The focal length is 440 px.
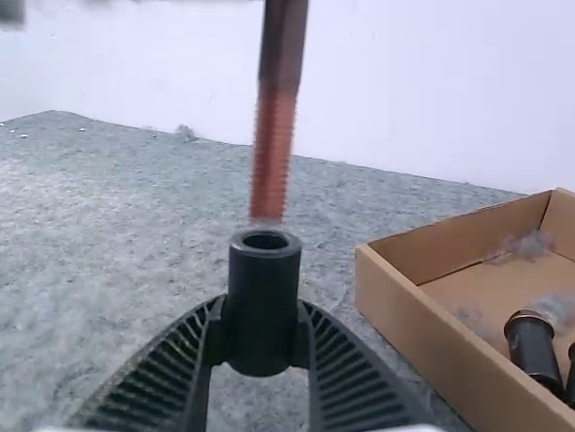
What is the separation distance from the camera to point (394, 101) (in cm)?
40.8

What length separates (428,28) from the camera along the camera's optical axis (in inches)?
14.53

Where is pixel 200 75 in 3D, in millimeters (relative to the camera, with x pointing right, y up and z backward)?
(-96, 156, -484)

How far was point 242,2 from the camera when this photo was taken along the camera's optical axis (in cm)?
42.9

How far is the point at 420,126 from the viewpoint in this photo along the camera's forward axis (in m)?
0.408

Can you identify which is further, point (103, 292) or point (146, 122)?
point (146, 122)

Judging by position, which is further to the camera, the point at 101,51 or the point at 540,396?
the point at 101,51

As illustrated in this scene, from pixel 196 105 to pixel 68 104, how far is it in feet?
0.673

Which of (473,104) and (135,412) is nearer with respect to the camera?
(135,412)

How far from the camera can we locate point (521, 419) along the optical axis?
0.158 m

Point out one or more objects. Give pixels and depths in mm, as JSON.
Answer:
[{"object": "black sleeve", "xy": [262, 299], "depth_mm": 114}, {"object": "box", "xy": [425, 315], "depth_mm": 196}]

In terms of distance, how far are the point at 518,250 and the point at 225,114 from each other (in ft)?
1.072

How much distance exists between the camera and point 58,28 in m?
0.530

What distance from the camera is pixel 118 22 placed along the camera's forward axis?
0.493 metres

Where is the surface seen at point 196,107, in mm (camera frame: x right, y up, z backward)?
(-106, 125, -505)

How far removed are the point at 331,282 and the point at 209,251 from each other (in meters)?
0.088

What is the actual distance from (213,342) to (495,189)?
361mm

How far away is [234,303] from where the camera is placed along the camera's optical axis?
0.118 meters
